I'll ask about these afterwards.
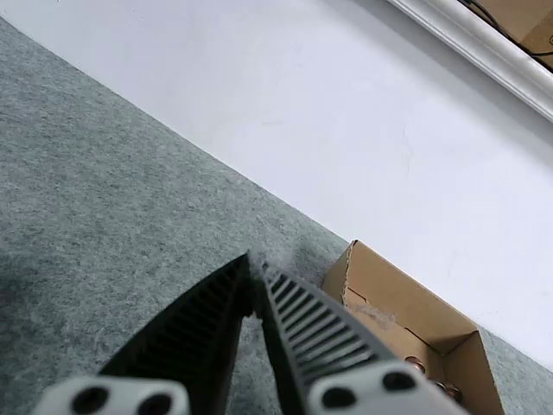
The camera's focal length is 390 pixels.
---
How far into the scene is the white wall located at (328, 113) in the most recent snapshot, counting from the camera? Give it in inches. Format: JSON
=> {"value_in": 17.2}
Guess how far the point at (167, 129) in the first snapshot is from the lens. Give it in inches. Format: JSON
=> {"value_in": 18.1}
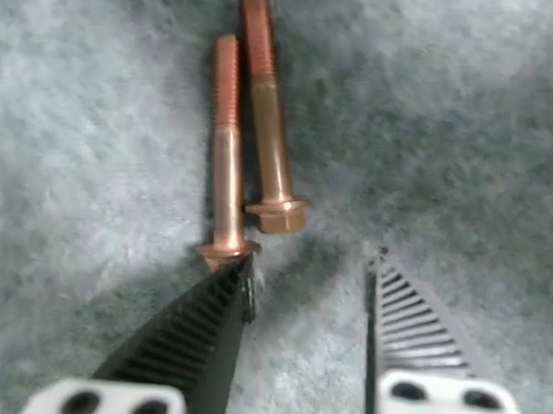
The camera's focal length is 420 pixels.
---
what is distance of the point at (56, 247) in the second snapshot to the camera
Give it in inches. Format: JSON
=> {"value_in": 5.4}
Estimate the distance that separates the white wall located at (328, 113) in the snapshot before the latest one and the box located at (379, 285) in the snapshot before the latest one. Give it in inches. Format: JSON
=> {"value_in": 7.6}
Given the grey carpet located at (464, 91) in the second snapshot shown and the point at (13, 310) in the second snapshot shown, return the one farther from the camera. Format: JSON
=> {"value": "point at (13, 310) in the second snapshot shown"}
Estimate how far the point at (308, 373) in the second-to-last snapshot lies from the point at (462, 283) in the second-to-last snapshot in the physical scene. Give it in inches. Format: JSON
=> {"value_in": 18.9}
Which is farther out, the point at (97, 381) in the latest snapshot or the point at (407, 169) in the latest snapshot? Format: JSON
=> {"value": "point at (407, 169) in the latest snapshot"}
